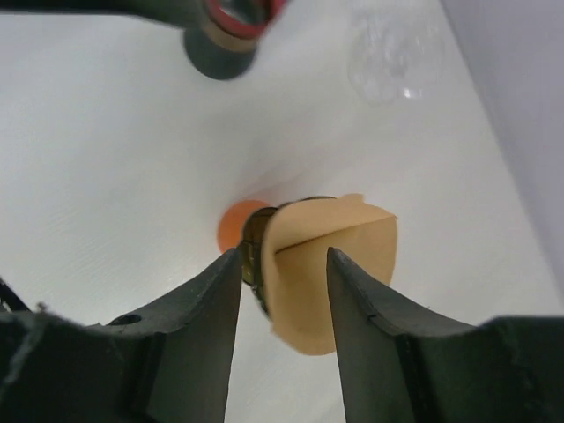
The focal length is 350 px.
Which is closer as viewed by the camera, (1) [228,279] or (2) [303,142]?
(1) [228,279]

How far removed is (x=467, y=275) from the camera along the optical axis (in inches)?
23.56

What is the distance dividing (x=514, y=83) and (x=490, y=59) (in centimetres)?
5.4

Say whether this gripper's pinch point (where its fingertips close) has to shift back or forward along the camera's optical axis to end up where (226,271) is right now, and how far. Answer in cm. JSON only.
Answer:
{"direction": "back", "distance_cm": 3.7}

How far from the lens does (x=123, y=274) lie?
0.391 meters

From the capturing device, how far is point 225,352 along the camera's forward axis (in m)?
0.109

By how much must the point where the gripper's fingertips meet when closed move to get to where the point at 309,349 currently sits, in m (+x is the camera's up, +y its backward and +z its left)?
(-0.072, -0.076, -0.017)

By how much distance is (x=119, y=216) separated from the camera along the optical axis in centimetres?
38.6

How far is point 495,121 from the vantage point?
603mm

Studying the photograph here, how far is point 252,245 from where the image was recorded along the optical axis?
0.993ft

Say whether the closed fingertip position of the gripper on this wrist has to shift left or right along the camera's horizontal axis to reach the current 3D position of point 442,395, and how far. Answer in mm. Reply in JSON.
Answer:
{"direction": "right", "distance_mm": 23}

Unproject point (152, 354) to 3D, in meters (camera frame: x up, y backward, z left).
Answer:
(-0.021, -0.052, 0.020)

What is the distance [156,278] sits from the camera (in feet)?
1.328

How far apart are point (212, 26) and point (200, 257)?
253 millimetres

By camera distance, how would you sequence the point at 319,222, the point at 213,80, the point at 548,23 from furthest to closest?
the point at 548,23 > the point at 213,80 > the point at 319,222

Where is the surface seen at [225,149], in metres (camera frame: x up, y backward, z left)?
(0.079, -0.427, 0.075)

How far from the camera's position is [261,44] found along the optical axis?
0.438 meters

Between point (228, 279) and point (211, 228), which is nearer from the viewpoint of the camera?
point (228, 279)

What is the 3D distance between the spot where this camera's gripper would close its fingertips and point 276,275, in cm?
10.4

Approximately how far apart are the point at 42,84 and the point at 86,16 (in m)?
0.087

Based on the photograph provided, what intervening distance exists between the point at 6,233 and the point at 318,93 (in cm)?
39.8

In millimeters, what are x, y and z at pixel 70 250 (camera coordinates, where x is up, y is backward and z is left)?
(-40, -370, 233)

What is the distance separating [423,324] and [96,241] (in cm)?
39.2

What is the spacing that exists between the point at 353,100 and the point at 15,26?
0.398 metres

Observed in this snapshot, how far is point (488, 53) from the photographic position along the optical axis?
21.64 inches

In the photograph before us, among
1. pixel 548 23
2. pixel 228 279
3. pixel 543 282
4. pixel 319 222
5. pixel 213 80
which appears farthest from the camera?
pixel 543 282
